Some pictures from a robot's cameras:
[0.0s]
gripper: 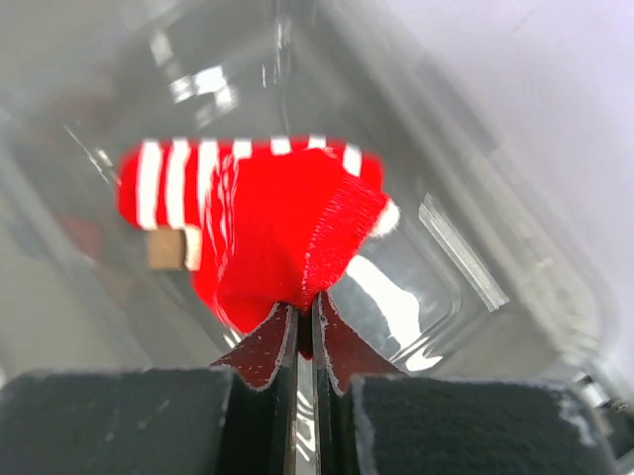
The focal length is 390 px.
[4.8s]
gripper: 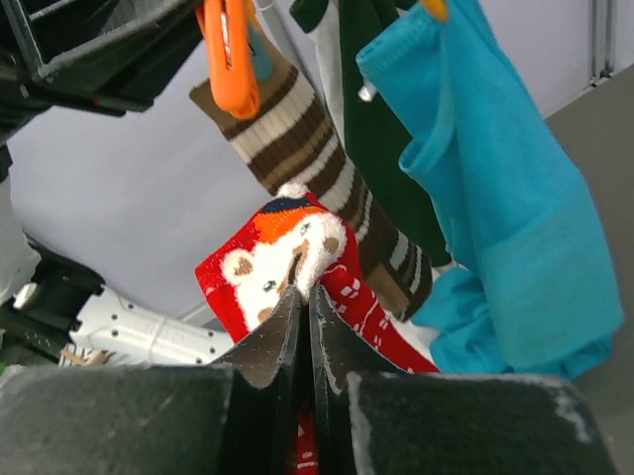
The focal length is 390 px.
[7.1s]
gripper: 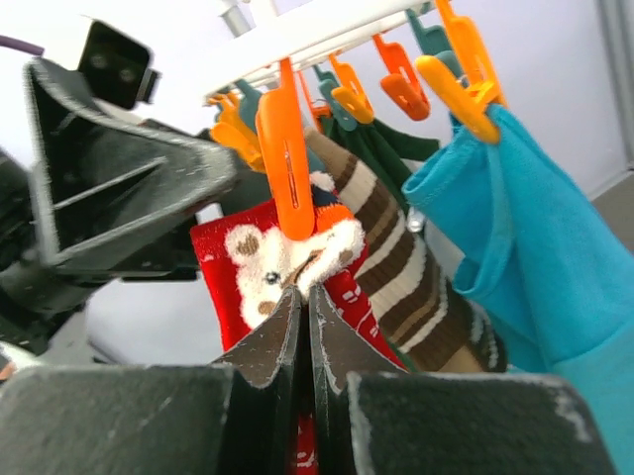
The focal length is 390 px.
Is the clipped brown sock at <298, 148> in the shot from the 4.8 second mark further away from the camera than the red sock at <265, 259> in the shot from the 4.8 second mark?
yep
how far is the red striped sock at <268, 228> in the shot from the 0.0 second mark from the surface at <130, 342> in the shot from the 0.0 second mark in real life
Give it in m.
about 0.283 meters
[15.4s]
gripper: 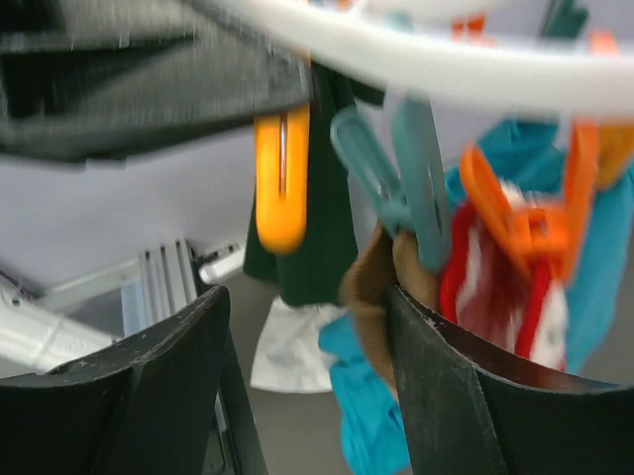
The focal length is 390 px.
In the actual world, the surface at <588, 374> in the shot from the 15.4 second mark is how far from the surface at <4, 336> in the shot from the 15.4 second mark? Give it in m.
about 0.676 meters
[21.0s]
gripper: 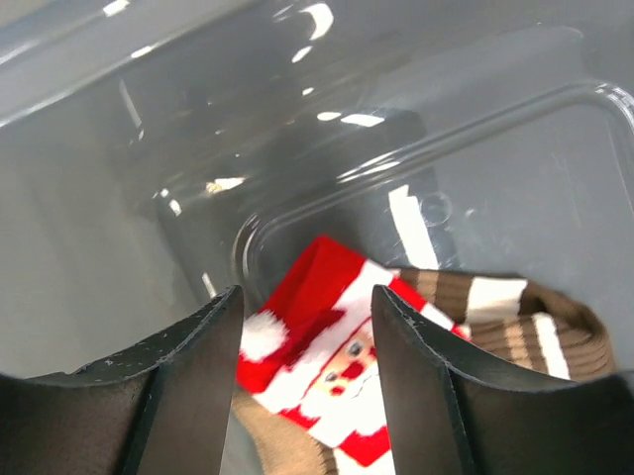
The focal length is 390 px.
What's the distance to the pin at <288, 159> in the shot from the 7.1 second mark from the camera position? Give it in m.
about 0.149 meters
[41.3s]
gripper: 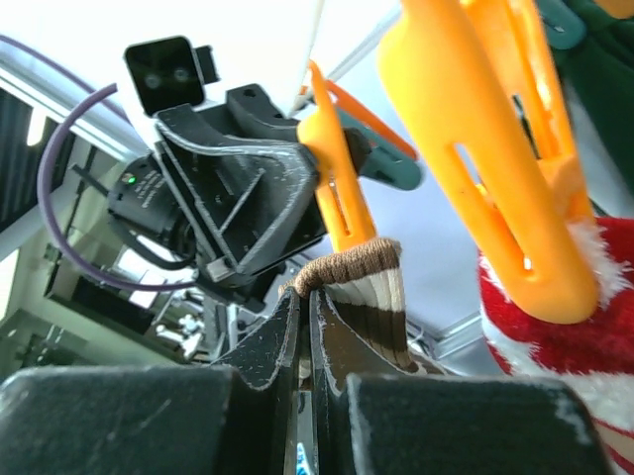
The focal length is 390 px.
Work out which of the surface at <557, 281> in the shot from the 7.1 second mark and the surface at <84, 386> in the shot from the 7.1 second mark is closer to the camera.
the surface at <84, 386> in the shot from the 7.1 second mark
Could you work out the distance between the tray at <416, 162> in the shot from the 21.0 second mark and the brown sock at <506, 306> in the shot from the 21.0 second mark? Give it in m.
about 0.074 meters
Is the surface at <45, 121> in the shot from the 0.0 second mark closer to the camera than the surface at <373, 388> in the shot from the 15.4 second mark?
yep
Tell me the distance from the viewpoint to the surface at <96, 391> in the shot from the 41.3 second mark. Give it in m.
about 0.033 meters
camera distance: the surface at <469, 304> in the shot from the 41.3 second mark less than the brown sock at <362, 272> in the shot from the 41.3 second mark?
nope
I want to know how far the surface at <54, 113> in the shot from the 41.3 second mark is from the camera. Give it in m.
about 0.574 meters
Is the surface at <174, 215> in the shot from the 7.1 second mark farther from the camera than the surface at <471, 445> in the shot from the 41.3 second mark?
yep
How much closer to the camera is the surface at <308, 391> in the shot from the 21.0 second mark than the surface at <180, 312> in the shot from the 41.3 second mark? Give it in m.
3.104 meters
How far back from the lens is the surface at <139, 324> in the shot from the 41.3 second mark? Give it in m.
about 4.103 meters
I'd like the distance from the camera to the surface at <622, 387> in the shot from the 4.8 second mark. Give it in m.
about 0.404 meters
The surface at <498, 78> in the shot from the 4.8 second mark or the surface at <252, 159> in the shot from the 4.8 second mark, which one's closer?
the surface at <498, 78> in the shot from the 4.8 second mark
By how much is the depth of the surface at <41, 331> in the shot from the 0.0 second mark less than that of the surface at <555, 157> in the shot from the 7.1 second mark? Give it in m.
0.350 meters
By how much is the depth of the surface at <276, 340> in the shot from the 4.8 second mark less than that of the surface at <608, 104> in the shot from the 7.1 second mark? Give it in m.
0.592 meters
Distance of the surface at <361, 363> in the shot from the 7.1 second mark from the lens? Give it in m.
about 0.078 meters
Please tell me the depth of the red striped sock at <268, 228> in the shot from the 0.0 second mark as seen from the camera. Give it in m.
about 0.137 meters
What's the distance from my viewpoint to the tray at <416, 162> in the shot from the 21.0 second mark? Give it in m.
about 0.168 meters
